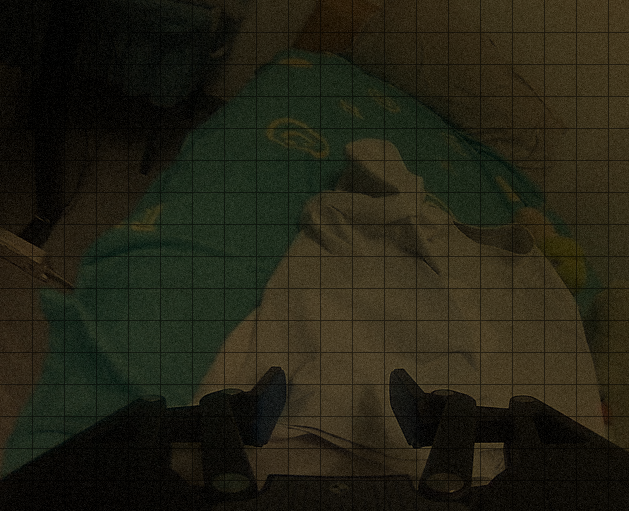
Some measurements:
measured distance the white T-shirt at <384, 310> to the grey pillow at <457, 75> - 81 centimetres
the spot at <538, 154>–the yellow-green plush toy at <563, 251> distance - 49 centimetres
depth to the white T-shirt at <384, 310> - 21 centimetres
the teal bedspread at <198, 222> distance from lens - 24 centimetres
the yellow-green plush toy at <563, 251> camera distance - 51 centimetres
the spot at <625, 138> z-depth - 92 centimetres
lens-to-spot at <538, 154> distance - 86 centimetres
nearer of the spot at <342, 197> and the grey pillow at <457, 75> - the spot at <342, 197>
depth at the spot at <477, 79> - 78 centimetres
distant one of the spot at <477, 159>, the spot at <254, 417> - the spot at <477, 159>
